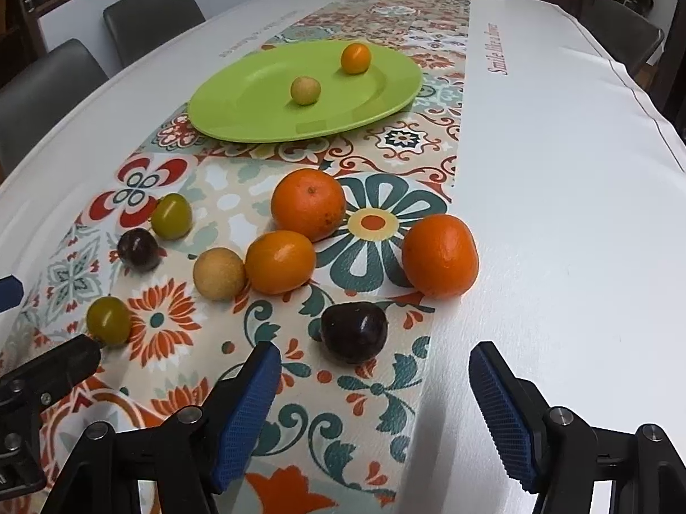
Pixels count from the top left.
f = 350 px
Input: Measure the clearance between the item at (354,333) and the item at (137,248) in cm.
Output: 11.1
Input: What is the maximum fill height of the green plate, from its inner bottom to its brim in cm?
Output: 1.6
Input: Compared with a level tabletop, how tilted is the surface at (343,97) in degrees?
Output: 2
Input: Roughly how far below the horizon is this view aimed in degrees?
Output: 53
